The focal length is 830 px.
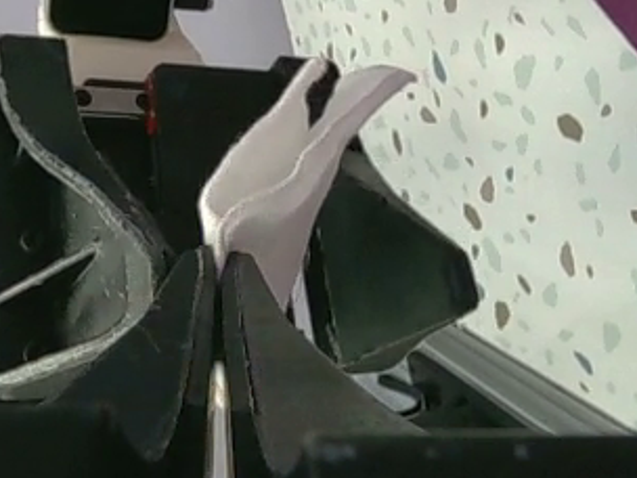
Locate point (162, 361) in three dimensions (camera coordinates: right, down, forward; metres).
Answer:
(-0.018, 0.014, 0.093)

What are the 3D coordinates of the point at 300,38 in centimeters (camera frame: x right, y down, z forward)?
(-1.7, -18.0, 73.4)

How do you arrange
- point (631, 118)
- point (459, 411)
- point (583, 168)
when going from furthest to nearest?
point (459, 411)
point (583, 168)
point (631, 118)

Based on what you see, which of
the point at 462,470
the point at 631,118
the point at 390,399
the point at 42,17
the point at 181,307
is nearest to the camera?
the point at 462,470

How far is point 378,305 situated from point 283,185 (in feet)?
0.201

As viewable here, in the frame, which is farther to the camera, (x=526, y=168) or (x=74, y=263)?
(x=526, y=168)

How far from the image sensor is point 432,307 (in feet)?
0.602

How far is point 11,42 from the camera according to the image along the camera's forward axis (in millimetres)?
220

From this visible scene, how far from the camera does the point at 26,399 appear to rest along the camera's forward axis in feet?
0.616

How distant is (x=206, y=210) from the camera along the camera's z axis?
0.485 ft

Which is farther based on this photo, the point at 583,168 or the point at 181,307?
the point at 583,168

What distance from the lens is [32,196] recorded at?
0.213m

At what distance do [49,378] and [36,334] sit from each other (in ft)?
0.093

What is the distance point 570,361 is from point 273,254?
1.278 ft

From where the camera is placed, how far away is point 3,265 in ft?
0.670

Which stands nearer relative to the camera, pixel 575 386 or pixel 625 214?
pixel 625 214

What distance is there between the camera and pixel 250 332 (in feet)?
0.339

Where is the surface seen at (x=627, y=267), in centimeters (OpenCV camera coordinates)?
(15.0, 1.3, 42.3)

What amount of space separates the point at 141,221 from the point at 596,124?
302mm

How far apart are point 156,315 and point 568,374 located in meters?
0.439

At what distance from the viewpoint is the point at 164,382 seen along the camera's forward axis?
0.087 metres

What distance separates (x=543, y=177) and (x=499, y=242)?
79 mm

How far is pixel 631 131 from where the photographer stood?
0.384 m
